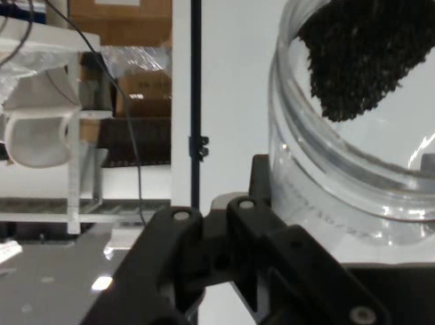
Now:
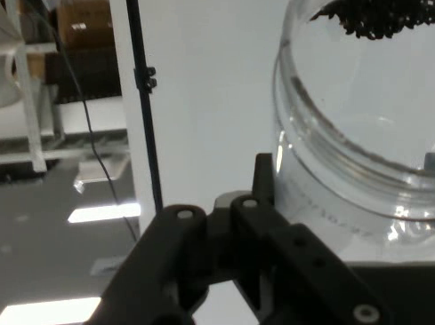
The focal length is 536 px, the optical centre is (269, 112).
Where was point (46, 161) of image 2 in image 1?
[81, 224]
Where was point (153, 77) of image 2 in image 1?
[206, 146]
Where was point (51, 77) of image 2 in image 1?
[102, 142]
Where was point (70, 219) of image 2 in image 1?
[94, 286]
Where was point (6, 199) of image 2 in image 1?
[36, 258]
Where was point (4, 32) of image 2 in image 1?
[65, 96]
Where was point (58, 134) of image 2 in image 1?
[96, 199]
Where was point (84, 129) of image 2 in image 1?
[123, 196]
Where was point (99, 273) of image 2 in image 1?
out of view
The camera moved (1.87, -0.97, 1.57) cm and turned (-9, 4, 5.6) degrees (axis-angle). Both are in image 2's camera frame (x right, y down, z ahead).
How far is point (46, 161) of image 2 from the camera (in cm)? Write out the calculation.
In image 1: (81, 224)
Lens distortion: small
With the camera's turn undone = (81, 224) rotated by (9, -4, -5.6) degrees = (51, 160)
Disparity in x = 51 − 46 = 5 px, too small to triangulate
Depth by eye ≈ 348.2 cm
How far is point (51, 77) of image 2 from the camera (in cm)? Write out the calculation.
In image 1: (102, 142)
Lens distortion: small
With the camera's turn undone = (102, 142) rotated by (9, -4, -5.6) degrees = (59, 76)
Disparity in x = 59 − 51 = 8 px, too small to triangulate
Depth by eye ≈ 161.1 cm
